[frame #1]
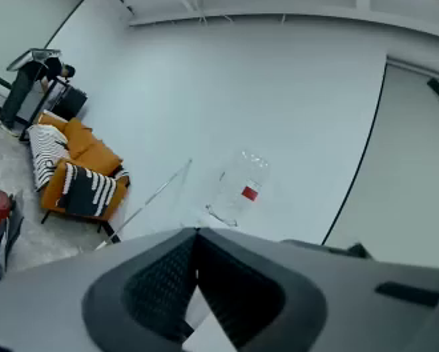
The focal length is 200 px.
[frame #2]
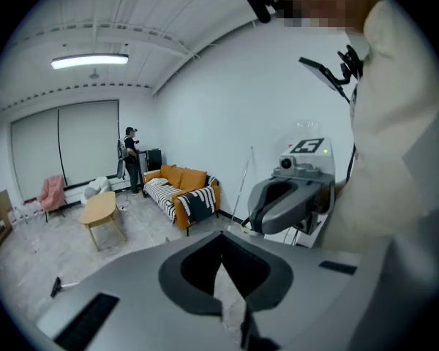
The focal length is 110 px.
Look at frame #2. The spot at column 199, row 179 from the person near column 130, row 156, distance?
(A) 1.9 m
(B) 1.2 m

A

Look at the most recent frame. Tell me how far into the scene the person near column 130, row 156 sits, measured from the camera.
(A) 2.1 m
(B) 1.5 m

A

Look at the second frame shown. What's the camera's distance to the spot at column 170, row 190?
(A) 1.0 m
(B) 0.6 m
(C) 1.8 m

C

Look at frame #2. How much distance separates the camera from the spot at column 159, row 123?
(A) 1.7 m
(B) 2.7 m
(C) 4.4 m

B

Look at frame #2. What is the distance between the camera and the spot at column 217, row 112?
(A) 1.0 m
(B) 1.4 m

B

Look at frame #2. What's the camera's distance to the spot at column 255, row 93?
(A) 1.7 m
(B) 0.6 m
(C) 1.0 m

C

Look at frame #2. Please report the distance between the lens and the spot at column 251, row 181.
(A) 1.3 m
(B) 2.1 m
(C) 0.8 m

A

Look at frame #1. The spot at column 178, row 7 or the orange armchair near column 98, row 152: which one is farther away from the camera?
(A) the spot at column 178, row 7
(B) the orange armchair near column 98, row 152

A

